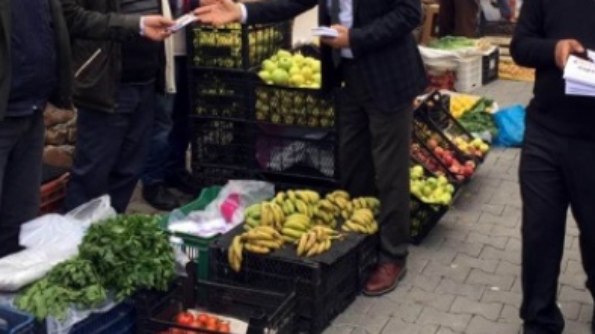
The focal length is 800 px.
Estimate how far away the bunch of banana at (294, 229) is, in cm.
428.9
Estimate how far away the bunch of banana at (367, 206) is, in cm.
463.3
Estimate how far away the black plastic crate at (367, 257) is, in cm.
448.2
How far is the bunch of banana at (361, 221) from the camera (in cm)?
445.3
